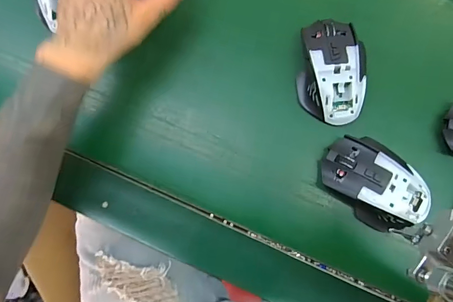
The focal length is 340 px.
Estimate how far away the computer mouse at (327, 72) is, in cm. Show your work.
Endpoints: (331, 19), (331, 125)
True span ≈ 11.4 cm
Span in pixels = 125 − 19 = 106 px
Distance = focal length × true span / span in pixels = 340 × 11.4 / 106 = 36.6 cm
